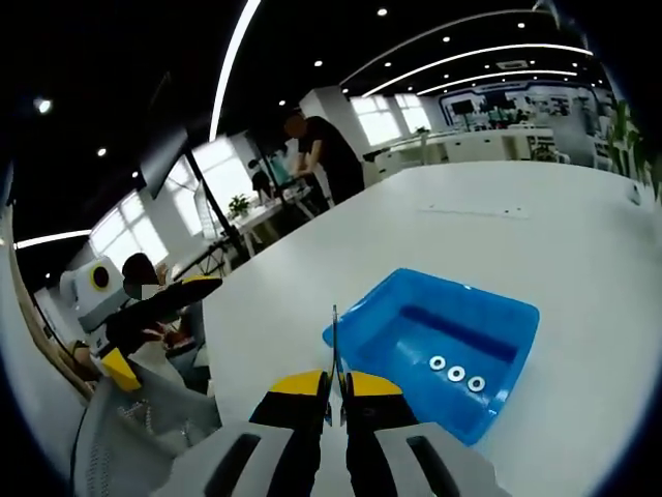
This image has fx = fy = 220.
Input: Depth estimate for point (305,212), please. A rough figure will do. Tell me briefly.
Output: Approximately 2.3 metres.
Input: Which is closer: the container at (468,290), point (342,79)? Tell me briefly.
Output: The container at (468,290), I think.
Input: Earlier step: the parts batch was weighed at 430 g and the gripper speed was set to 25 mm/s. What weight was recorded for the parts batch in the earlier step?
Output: The parts batch was weighed at 430 g.
Input: depth from camera for point (319,339)
A rough figure will do. Tell me briefly.
Output: About 0.3 metres from the camera.
Input: Estimate the distance that separates the container at (468,290) and point (242,383). A rough figure will do. Tell me briefly.
Output: roughly 0.3 metres
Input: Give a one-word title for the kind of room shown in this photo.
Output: Office
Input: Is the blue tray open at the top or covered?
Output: The blue tray is open at the top.
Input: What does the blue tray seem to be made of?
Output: Shiny plastic
